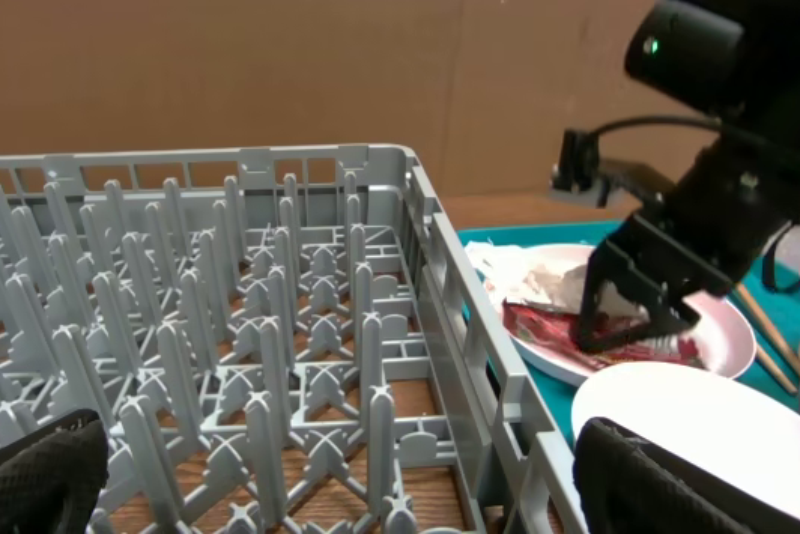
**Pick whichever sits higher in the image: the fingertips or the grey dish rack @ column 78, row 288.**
In the image, the grey dish rack @ column 78, row 288 appears higher than the fingertips.

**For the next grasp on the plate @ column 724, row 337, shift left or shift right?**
Right, no doubt.

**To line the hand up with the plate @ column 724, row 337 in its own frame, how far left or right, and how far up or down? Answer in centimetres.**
To line the gripper up with the plate @ column 724, row 337 in its own frame, it should move 27.4 centimetres to the right and 12.8 centimetres down.

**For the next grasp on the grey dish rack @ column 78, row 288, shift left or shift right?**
Left, no doubt.

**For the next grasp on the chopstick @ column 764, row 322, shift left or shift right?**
Right, no doubt.

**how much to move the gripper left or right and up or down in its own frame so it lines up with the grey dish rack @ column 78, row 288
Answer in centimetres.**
It's 20.4 centimetres to the left and 11.0 centimetres down in the gripper's frame.

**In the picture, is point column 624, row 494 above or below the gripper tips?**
Point column 624, row 494 appears below the gripper tips in the picture.

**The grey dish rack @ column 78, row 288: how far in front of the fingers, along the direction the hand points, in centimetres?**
Approx. 25.9 centimetres.

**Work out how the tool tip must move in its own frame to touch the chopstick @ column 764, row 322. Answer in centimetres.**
In the end effector's own frame, reaching the chopstick @ column 764, row 322 takes a move of 32.6 centimetres to the right, 13.2 centimetres down and 24.5 centimetres forward.

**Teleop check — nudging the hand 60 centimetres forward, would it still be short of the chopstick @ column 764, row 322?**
no

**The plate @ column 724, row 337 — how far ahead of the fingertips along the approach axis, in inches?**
Roughly 8.6 inches.

